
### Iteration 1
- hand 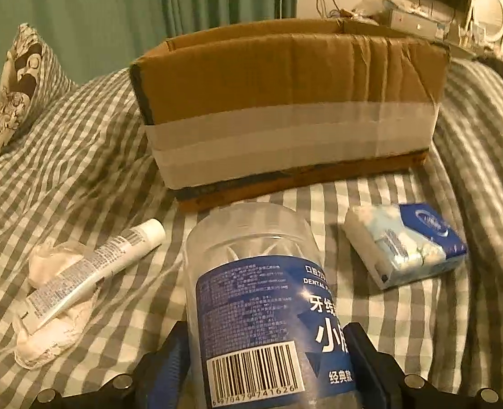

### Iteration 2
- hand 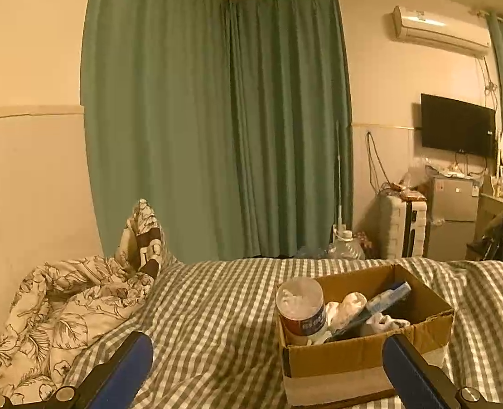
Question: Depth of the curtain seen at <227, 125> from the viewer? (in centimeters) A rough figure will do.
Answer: about 214 centimetres

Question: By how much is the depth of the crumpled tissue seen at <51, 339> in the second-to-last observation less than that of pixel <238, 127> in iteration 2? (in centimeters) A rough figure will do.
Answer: 215 centimetres

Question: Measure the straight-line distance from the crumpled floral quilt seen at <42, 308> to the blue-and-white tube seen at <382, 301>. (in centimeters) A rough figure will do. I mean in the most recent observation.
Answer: about 67 centimetres

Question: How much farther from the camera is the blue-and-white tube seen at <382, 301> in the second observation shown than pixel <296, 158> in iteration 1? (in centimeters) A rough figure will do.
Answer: 18 centimetres

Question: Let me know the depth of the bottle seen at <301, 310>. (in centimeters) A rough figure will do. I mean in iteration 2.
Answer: about 32 centimetres

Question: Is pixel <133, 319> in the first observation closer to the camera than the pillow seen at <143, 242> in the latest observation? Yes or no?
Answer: yes

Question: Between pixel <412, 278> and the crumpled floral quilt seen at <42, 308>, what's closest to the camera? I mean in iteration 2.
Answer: pixel <412, 278>

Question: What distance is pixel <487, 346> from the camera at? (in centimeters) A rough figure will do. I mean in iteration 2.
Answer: about 27 centimetres

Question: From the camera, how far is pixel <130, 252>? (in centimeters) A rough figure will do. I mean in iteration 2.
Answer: about 61 centimetres

